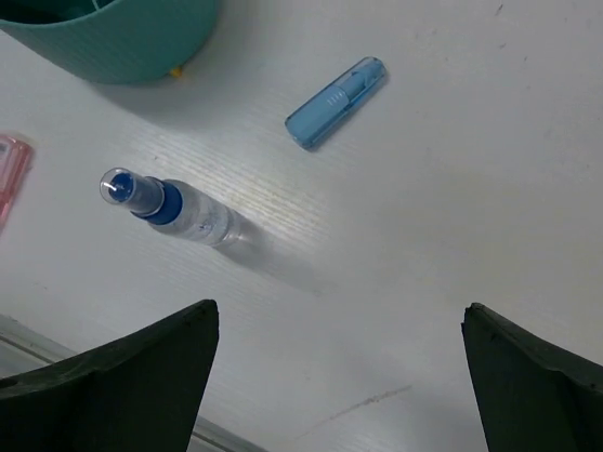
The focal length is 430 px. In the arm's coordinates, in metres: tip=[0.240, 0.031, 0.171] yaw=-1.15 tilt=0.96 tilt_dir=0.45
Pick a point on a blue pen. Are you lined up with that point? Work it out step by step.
Blue pen: at (314, 121)
Where the gripper would land if it went straight down: (357, 301)
Error right in the picture ~ -0.030 m
Error up in the picture ~ 0.129 m
Picture right, in the arm's axes = (cos(yaw), sin(yaw)) = (cos(-1.15), sin(-1.15)) = (0.408, -0.913)
Picture up, in the arm's axes = (-sin(yaw), cos(yaw)) = (0.913, 0.408)
Move = error right * picture right + error up * picture up = -0.030 * (0.408, -0.913) + 0.129 * (0.913, 0.408) = (0.106, 0.080) m
New position = tip + move = (0.240, 0.031) + (0.106, 0.080) = (0.346, 0.111) m
Distance to move = sqrt(0.106**2 + 0.080**2) = 0.133 m
Lined up (within 0.02 m)? 0.133 >= 0.02, so no
